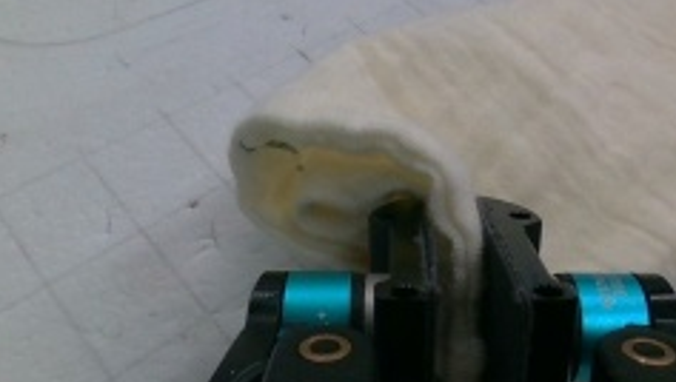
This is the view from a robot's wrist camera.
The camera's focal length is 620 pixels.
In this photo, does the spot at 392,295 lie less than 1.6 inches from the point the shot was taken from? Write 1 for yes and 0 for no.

0

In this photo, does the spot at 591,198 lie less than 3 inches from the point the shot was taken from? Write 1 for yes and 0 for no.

0

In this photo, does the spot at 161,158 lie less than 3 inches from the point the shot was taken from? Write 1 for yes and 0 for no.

0

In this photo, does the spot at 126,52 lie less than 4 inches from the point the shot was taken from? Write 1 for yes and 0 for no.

0

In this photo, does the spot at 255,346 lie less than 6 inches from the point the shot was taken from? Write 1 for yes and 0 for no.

1

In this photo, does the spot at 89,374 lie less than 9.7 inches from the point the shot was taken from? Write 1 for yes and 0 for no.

1

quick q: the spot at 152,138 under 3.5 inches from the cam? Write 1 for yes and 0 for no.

0

